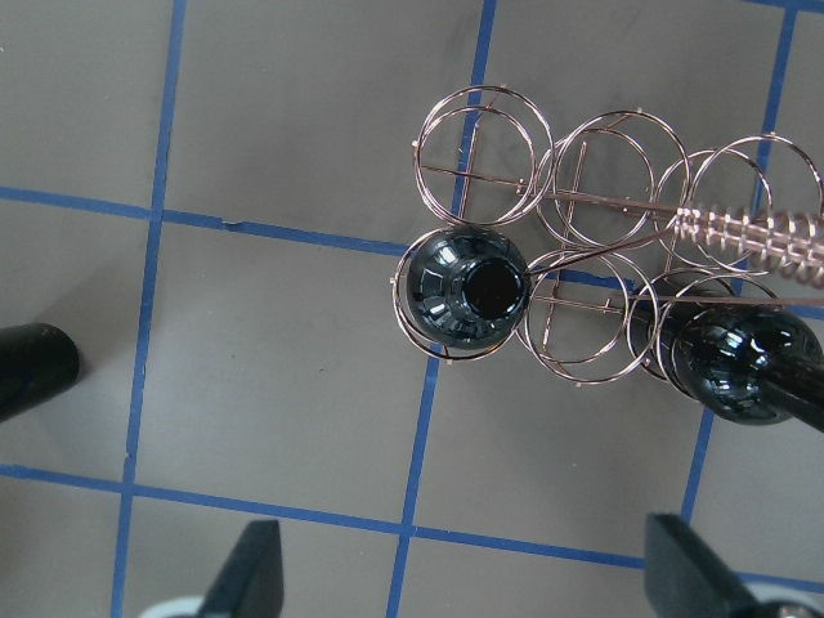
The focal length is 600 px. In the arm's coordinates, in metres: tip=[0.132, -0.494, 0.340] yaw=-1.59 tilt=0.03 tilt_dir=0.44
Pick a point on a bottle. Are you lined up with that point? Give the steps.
Bottle: at (468, 280)
Spot straight below the gripper: (436, 353)
Gap right in the image ≈ 0.009 m
Gap up in the image ≈ 0.065 m
Image right, in the arm's axes = (cos(yaw), sin(yaw)) = (cos(-1.59), sin(-1.59)) = (-0.019, -1.000)
Image up, in the arm's axes = (-sin(yaw), cos(yaw)) = (1.000, -0.019)
Move = gap right × image right + gap up × image up = 0.009 × (-0.019, -1.000) + 0.065 × (1.000, -0.019) = (0.065, -0.010) m
New position = tip + move = (0.132, -0.494) + (0.065, -0.010) = (0.197, -0.504) m
Distance to move = √(0.065² + (-0.010)²) = 0.066 m
Lined up (within 0.02 m)? 0.066 ≥ 0.02, so no
